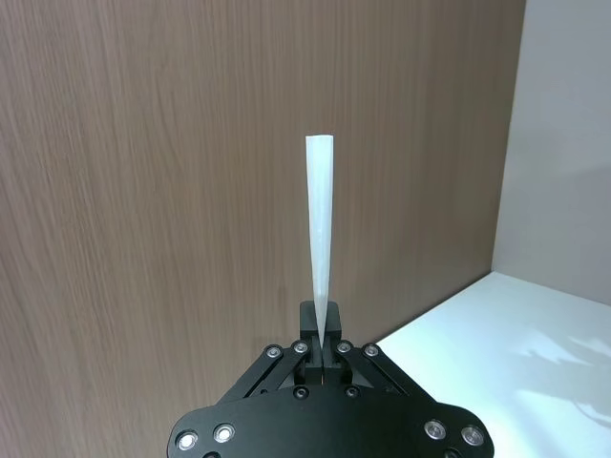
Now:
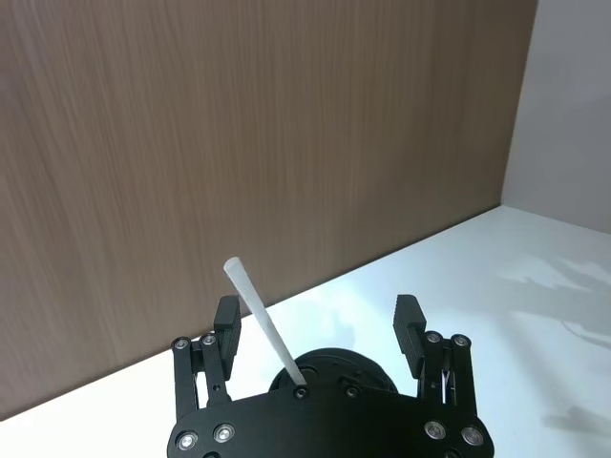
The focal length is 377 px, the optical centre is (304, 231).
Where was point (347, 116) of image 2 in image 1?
[346, 198]
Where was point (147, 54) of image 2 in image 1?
[142, 152]
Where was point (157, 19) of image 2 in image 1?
[154, 116]
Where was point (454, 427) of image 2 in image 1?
on the gripper
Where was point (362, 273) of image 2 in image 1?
hidden
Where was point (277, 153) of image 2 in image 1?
[277, 241]
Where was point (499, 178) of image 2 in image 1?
[490, 244]
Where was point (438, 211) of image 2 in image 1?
[435, 282]
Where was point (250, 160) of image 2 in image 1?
[249, 252]
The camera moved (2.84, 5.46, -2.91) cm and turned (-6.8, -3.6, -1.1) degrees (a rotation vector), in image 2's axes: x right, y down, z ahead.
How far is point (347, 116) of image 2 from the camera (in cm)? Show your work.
Same point in image 1: (346, 198)
Lens distortion: small
Without the rotation = (346, 198) rotated by (6.8, 3.6, 1.1) degrees = (372, 153)
Shift in y = 153 - 116 = 37 px
Pixels from centre = 153 - 231 = -78 px
Depth = (focal length * move down - pixels from centre * move ahead) / shift = (377 * 5.46 - (-78) * (-2.91)) / 37 = (2058.42 - 226.98) / 37 = 1831.44 / 37 = 49.5 cm
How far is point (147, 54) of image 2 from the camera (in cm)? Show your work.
Same point in image 1: (142, 152)
Lens distortion: small
Without the rotation = (142, 152) rotated by (6.8, 3.6, 1.1) degrees = (167, 104)
Shift in y = 104 - 54 = 50 px
Pixels from centre = 104 - 231 = -127 px
Depth = (focal length * move down - pixels from centre * move ahead) / shift = (377 * 5.46 - (-127) * (-2.91)) / 50 = (2058.42 - 369.57) / 50 = 1688.85 / 50 = 33.8 cm
